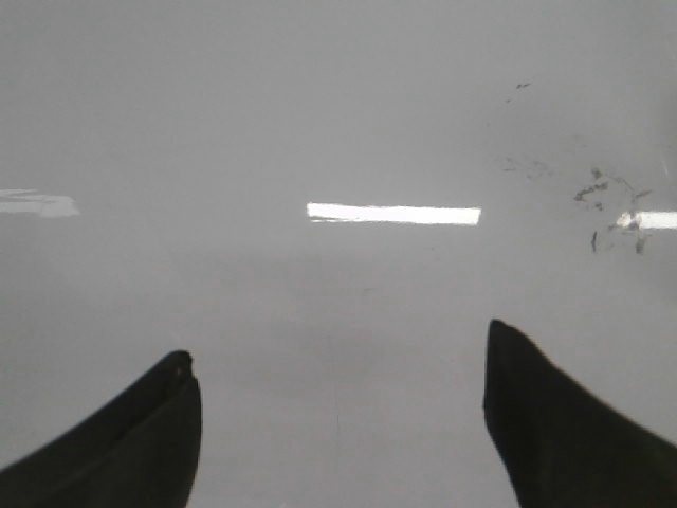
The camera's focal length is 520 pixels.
Seen from the camera, the spot at (x=339, y=411) lies at a depth of 14.7 inches.
Along the camera's viewing axis, the spot at (x=66, y=47) is 14.7 inches out.
The z-distance from the camera to the spot at (x=547, y=349) is 14.5 inches.
Seen from the camera, the spot at (x=425, y=123) lies at a depth of 14.4 inches.
The estimated depth of the spot at (x=89, y=292) from the camera is 14.9 inches.
The spot at (x=646, y=70) appears at a camera distance of 14.3 inches.
